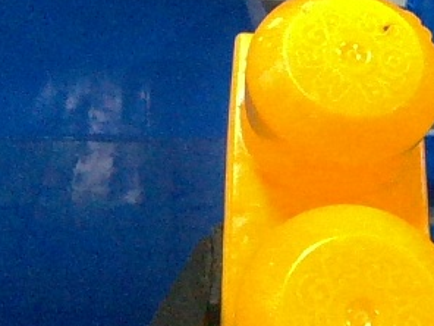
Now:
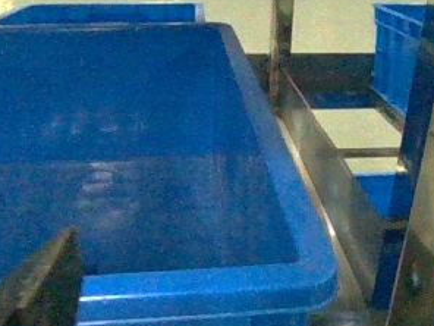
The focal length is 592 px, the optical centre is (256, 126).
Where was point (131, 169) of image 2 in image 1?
[134, 153]
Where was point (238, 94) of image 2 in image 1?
hidden
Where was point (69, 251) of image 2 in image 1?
on the gripper
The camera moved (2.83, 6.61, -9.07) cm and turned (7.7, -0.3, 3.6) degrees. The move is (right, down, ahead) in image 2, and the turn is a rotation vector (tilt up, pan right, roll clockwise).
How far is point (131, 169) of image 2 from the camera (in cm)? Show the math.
In image 1: (134, 153)
Lens distortion: small
Without the rotation = (134, 153) rotated by (-7.7, 0.3, -3.6) degrees = (140, 241)
Shift in y = 241 - 169 = 72 px
Pixels from centre = 241 - 126 = 115 px
Depth = (focal length × move down - pixels from centre × move ahead) / shift = (592 × 6.61 - 115 × (-9.07)) / 72 = (3913.12 - (-1043.05)) / 72 = 4956.17 / 72 = 68.8 cm
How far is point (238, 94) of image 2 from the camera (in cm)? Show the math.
In image 1: hidden, so can't triangulate
Depth ≈ 48.8 cm
